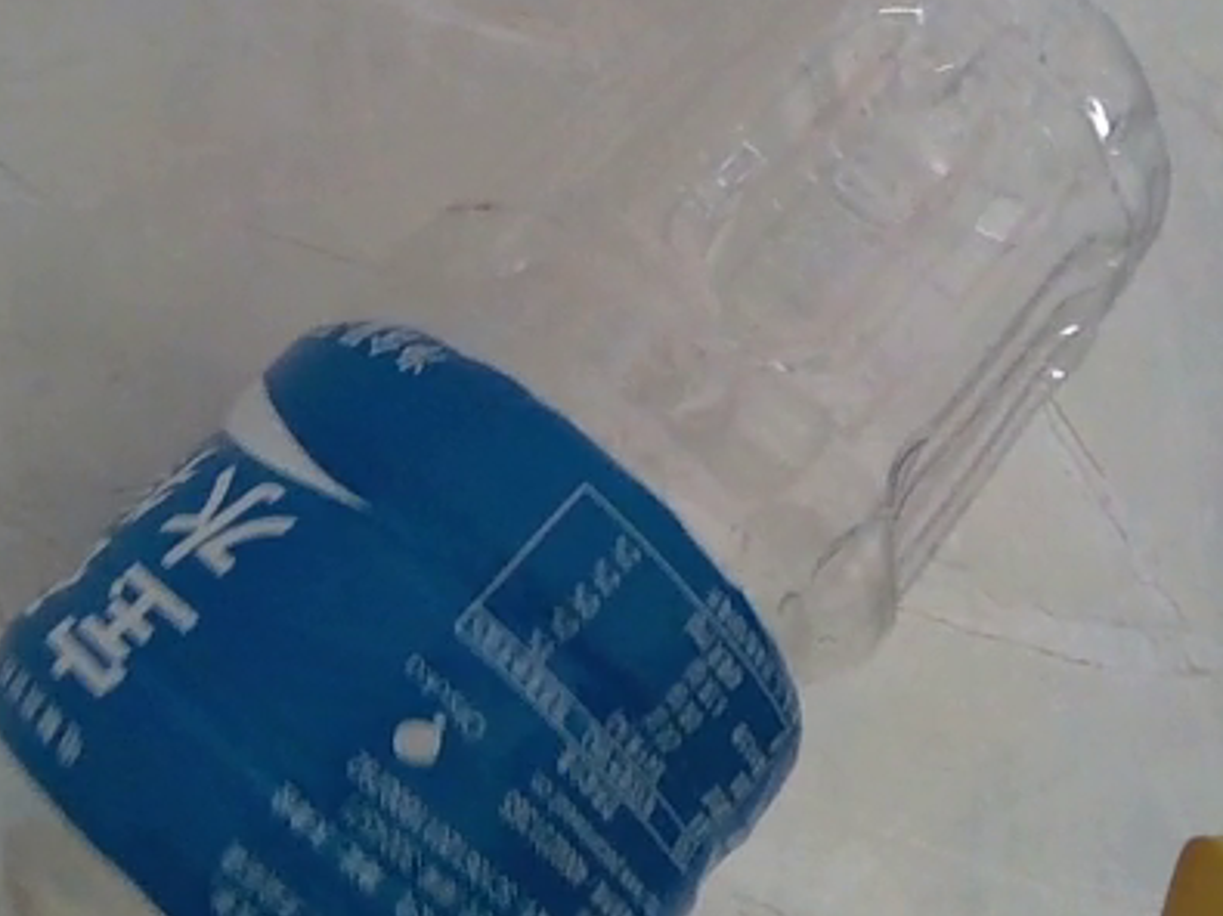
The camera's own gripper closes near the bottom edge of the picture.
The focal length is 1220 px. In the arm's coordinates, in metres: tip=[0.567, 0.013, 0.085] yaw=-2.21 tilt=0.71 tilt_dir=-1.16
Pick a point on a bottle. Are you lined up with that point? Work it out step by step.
Bottle: at (496, 725)
Spot straight below the gripper: (550, 909)
Gap right in the picture ≈ -0.008 m
Gap up in the picture ≈ 0.015 m
Picture right, in the arm's axes = (cos(yaw), sin(yaw)) = (cos(-2.21), sin(-2.21)) = (-0.597, -0.803)
Picture up, in the arm's axes = (-sin(yaw), cos(yaw)) = (0.803, -0.597)
Move = gap right * picture right + gap up * picture up = -0.008 * (-0.597, -0.803) + 0.015 * (0.803, -0.597) = (0.017, -0.003) m
New position = tip + move = (0.567, 0.013) + (0.017, -0.003) = (0.584, 0.010) m
Length of the move = sqrt(0.017^2 + (-0.003)^2) = 0.017 m
Lined up (within 0.02 m)? 0.017 < 0.02, so yes
